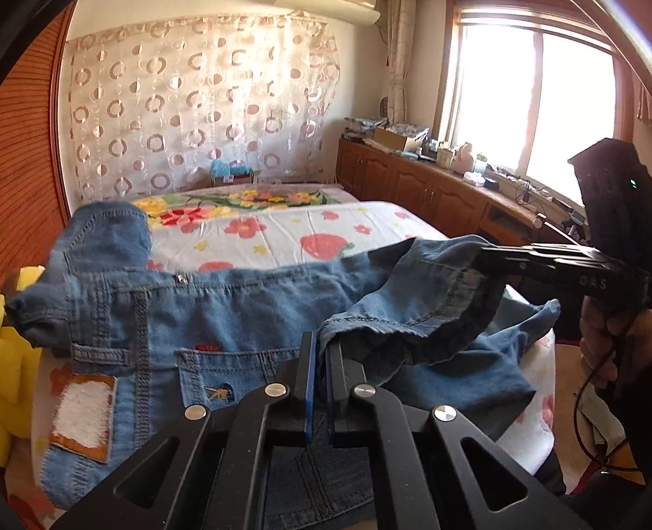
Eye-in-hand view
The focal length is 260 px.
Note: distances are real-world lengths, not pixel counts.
What is the direct line distance between pixel (265,379) and pixel (382,399)?
Answer: Approx. 5.3 inches
How far back from the lens is pixel (382,66)?
Answer: Approx. 71.9 inches
Compare the depth of pixel (241,89) and pixel (382,399); which is closer to the camera?
Answer: Pixel (382,399)
For this image, determine the depth of pixel (274,440).
Answer: Approx. 2.4 inches
Compared to pixel (265,379), how much farther from the lens is pixel (216,160)?
Answer: Approx. 62.1 inches
